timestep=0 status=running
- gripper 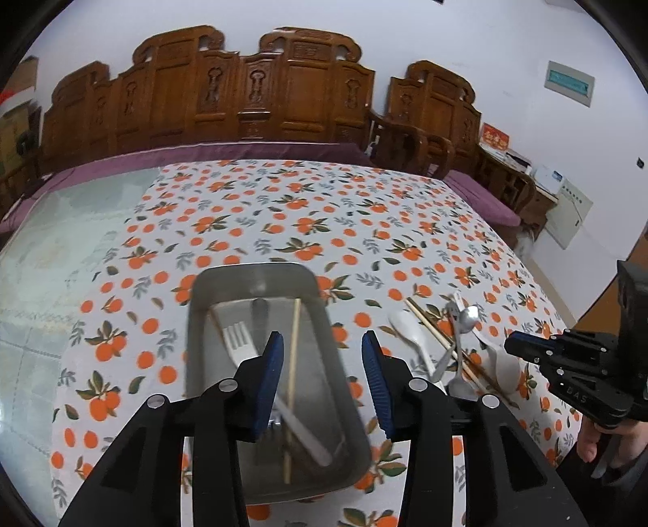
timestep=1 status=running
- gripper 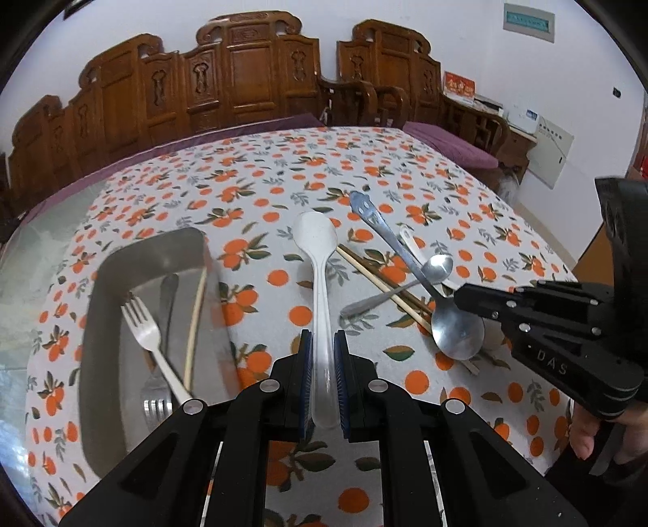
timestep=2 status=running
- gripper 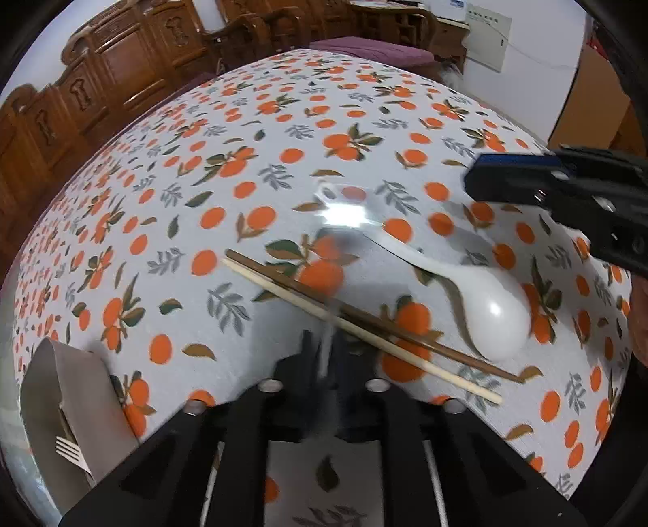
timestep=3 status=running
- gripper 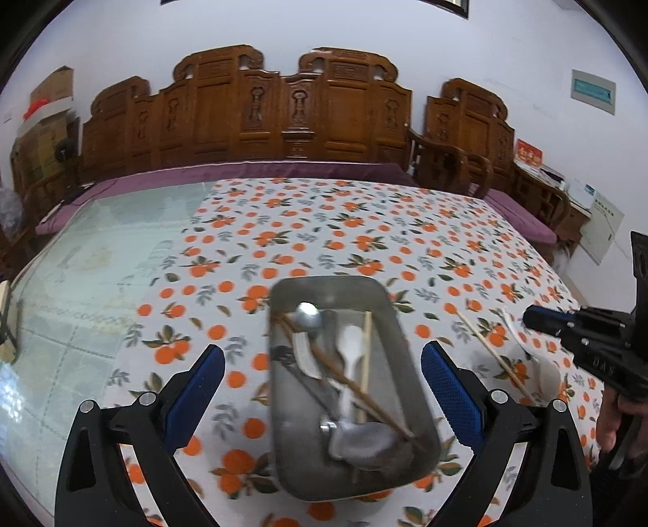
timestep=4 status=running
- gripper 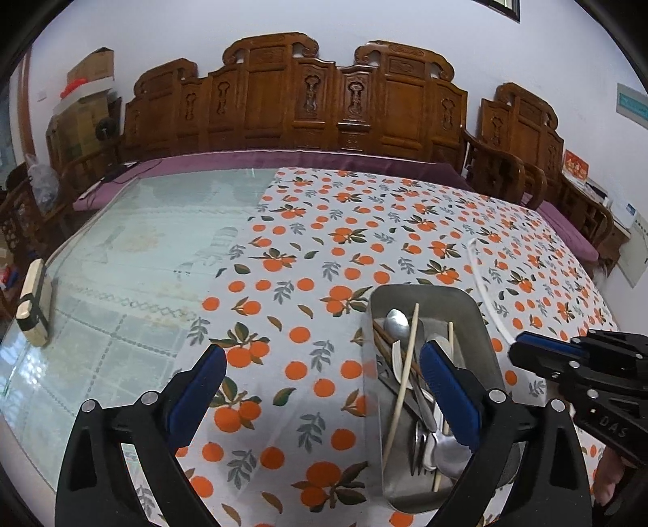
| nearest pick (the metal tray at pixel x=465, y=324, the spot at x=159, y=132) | metal tray at pixel x=465, y=324 |
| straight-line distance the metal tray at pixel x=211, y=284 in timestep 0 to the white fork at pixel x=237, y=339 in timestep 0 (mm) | 65 |
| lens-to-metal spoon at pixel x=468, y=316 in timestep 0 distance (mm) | 289 |
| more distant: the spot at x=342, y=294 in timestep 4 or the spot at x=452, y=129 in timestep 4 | spot at x=452, y=129 in timestep 4 |
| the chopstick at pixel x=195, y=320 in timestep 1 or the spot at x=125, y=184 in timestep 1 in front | chopstick at pixel x=195, y=320 in timestep 1 |
